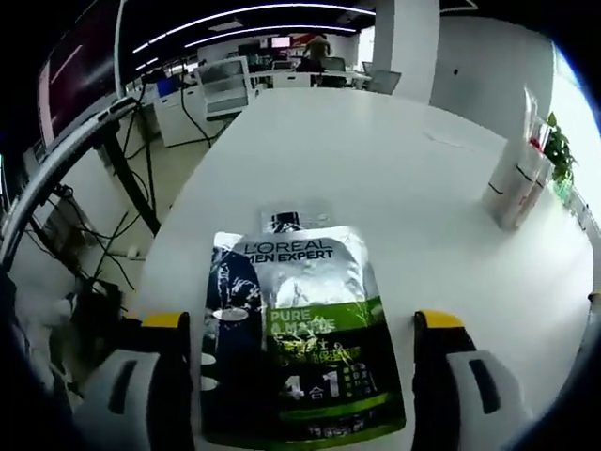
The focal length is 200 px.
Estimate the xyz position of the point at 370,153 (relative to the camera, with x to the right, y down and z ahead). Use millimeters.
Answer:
(97, -105, 264)

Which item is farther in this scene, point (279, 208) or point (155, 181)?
point (155, 181)

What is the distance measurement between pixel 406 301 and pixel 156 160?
8.904ft

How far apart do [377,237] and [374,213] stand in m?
0.03

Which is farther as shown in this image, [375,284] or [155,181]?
[155,181]

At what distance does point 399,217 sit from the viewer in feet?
0.58

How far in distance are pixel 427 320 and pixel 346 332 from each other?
4.8cm

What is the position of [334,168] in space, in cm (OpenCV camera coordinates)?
(3.8, -6.9, 23.2)

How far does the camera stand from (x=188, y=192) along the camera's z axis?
20.5cm

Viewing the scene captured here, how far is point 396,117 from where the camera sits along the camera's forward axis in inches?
17.08

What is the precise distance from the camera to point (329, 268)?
0.13 m

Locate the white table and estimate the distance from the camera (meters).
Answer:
[394, 178], 0.221 meters

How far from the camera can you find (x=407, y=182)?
0.712 feet

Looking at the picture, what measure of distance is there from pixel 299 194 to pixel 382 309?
13.2 cm

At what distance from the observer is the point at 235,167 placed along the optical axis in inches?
9.29

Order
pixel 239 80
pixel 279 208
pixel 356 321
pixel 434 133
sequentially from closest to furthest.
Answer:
1. pixel 356 321
2. pixel 279 208
3. pixel 434 133
4. pixel 239 80

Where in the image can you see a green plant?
(561, 150)

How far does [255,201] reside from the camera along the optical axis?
0.622 ft

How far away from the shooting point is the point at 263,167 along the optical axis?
23.4 centimetres
